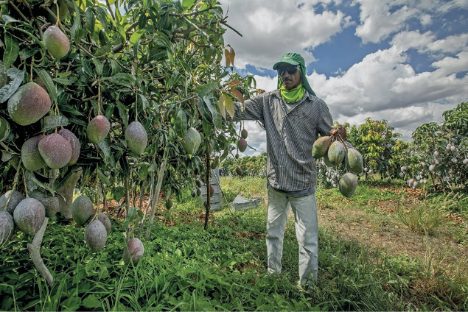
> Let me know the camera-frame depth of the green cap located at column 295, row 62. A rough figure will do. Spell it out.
two hundred ten centimetres
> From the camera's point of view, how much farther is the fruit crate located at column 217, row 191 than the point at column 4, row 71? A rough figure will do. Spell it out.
three hundred eighty-seven centimetres
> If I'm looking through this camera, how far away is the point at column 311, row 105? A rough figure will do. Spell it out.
two hundred twelve centimetres
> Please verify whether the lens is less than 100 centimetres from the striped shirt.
no
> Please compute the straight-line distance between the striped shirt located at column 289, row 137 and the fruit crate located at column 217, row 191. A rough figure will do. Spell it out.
two hundred seventy-eight centimetres
